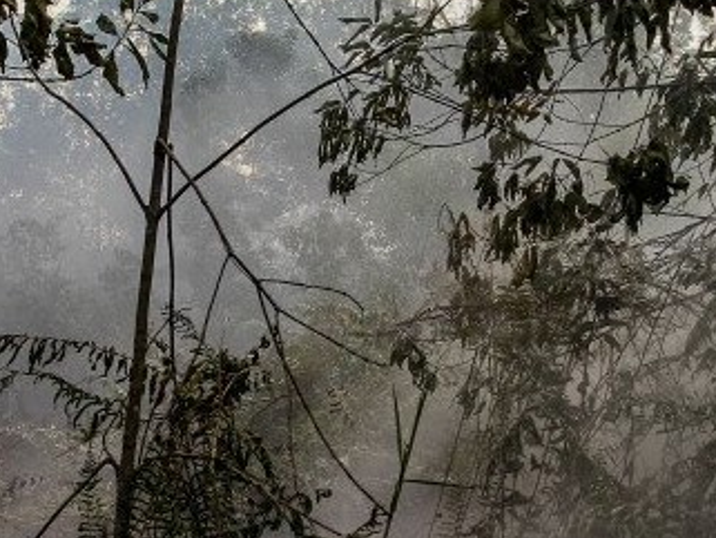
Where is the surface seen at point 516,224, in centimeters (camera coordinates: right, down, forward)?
(61, -17, 422)

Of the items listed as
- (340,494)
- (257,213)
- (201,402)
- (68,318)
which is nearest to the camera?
(201,402)

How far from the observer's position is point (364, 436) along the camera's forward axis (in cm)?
1096

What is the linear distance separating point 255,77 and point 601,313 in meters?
21.6

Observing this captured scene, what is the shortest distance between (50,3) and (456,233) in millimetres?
2352

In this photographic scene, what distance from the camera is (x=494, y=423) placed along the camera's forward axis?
6111 millimetres

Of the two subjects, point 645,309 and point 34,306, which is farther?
point 34,306

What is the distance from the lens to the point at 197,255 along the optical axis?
80.7 ft

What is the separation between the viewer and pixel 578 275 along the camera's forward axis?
17.5 ft

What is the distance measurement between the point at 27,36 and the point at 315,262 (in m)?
20.2

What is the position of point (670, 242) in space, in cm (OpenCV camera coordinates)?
(168, -15, 596)

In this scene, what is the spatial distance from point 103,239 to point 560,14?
3216 cm

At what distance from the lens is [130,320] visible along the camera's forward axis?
19647 mm

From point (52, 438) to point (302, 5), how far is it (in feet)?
68.2

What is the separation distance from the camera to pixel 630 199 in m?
3.46

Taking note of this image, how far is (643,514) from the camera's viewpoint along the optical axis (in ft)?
19.5

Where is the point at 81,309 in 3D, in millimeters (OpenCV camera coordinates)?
(-5225, 756, 20671)

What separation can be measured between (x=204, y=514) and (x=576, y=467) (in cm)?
381

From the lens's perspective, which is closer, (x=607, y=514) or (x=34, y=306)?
(x=607, y=514)

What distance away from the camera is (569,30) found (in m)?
3.16

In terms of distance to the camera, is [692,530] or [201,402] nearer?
[201,402]

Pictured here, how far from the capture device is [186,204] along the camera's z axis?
85.8 feet

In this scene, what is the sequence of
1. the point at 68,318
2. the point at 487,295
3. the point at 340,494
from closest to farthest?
the point at 487,295
the point at 340,494
the point at 68,318
